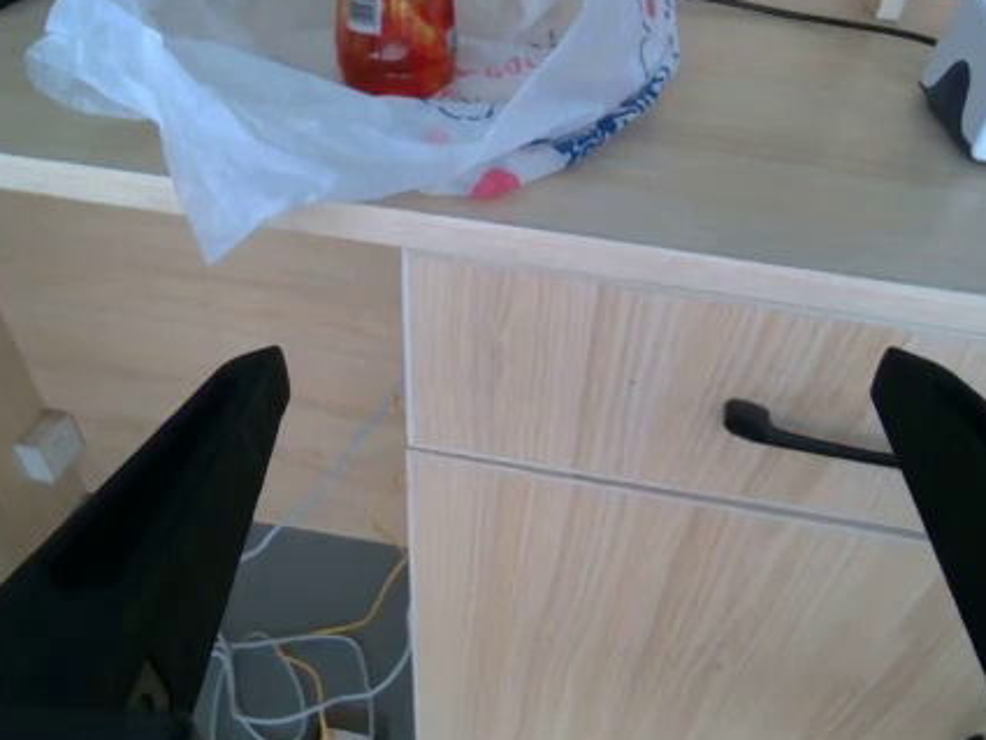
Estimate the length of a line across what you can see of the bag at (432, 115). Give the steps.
Real span ≈ 22.8 cm
Edges: (105, 115), (639, 115)
Span in the image = 639 − 105 = 534 px
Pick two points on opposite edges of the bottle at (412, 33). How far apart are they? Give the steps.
Real span ≈ 6.0 cm
Edges: (337, 33), (455, 33)
Span in the image = 455 − 337 = 118 px
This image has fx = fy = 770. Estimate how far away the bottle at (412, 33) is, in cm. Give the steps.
Depth = focal length × real span / span in the image = 770 × 6.0 / 118 = 39.2 cm
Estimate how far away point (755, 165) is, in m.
0.378
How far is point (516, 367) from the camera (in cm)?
36.6
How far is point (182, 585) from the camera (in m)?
0.089
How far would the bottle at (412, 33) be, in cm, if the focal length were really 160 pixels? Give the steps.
Depth = focal length × real span / span in the image = 160 × 6.0 / 118 = 8.1 cm
